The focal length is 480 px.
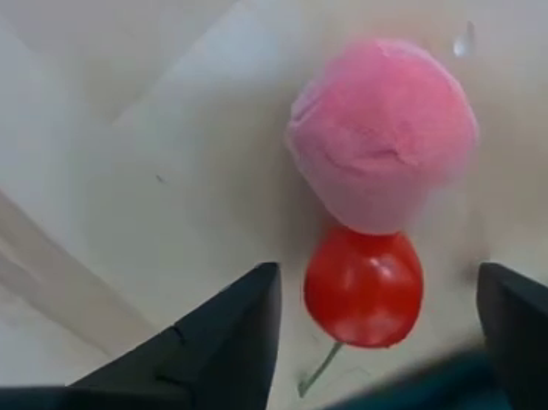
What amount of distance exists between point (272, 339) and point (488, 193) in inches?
2.19

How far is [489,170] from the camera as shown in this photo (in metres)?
0.10

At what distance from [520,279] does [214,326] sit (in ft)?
0.20

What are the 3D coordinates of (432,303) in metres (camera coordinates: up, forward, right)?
(-0.024, 0.113, 0.039)

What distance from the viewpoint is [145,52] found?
0.332ft

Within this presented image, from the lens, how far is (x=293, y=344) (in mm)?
124

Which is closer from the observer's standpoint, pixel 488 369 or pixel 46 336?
pixel 488 369

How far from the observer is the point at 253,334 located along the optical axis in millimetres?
80

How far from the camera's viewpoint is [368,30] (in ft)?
0.30

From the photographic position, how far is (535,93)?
0.299 ft

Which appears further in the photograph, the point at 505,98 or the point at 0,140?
the point at 0,140

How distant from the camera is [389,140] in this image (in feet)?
0.24

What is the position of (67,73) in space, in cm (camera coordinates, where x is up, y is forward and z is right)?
(2.7, 10.5, -4.2)

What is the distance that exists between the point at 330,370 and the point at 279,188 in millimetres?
52

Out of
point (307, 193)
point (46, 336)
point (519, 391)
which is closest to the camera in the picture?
point (519, 391)

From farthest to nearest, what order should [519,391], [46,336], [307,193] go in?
[46,336], [307,193], [519,391]

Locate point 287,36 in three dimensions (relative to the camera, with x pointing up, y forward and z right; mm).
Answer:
(33, 95, 3)

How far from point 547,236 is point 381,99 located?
5.9 centimetres

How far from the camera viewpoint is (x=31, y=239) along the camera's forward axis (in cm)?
12.3

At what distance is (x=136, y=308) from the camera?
12.6 cm

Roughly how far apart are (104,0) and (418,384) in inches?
4.43

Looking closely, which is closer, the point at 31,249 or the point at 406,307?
the point at 406,307

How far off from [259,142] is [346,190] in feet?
0.10
